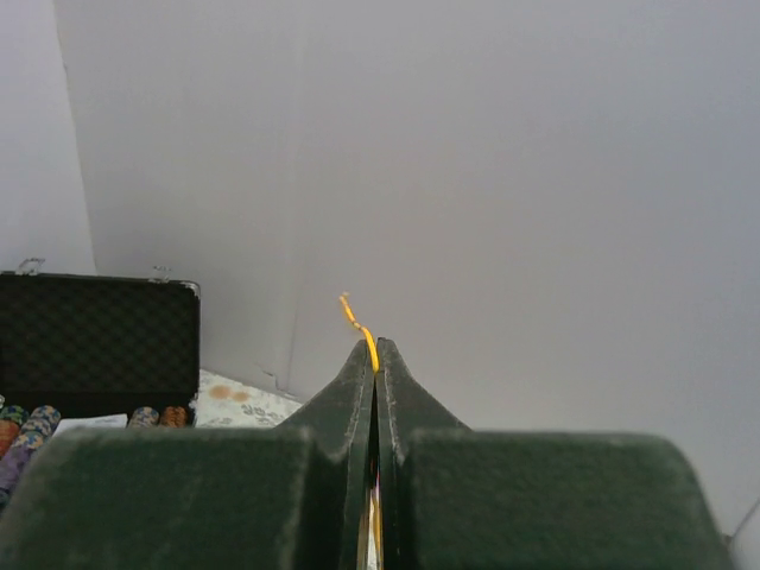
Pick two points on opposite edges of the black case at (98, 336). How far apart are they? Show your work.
Physical size ≈ 22.4 cm
Opposite edges: (96, 415), (101, 277)
Size in pixels = sqrt((101 - 96)^2 + (415 - 277)^2) = 138 px
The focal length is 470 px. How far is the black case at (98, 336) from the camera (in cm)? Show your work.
Distance from the camera = focal length * physical size / size in pixels = 470 * 22.4 / 138 = 76.3 cm
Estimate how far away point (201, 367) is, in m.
0.919
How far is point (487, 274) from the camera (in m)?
0.687
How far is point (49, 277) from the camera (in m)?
0.683
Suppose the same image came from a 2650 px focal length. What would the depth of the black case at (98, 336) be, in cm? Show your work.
Distance from the camera = focal length * physical size / size in pixels = 2650 * 22.4 / 138 = 430.1 cm
